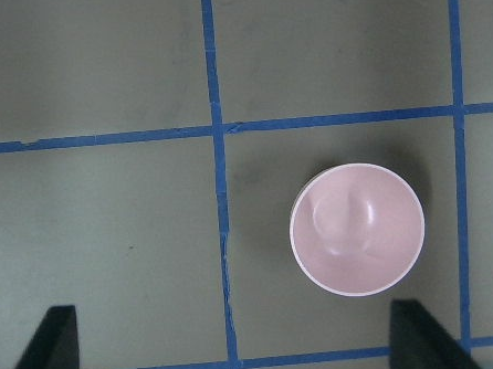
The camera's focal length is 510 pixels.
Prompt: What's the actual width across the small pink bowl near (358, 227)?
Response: That'd be about 11.8 centimetres.

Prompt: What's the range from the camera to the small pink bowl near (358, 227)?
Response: 50.5 centimetres from the camera.

